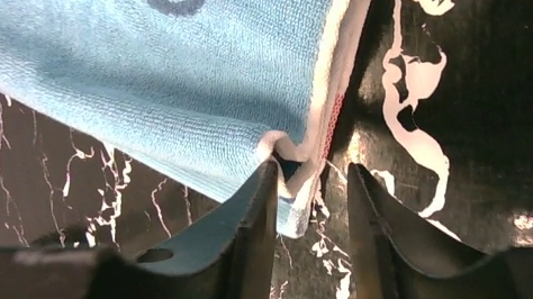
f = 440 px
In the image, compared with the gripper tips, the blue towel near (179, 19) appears higher.
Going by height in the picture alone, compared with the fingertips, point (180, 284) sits lower.
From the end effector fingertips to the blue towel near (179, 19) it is 8.1 centimeters.
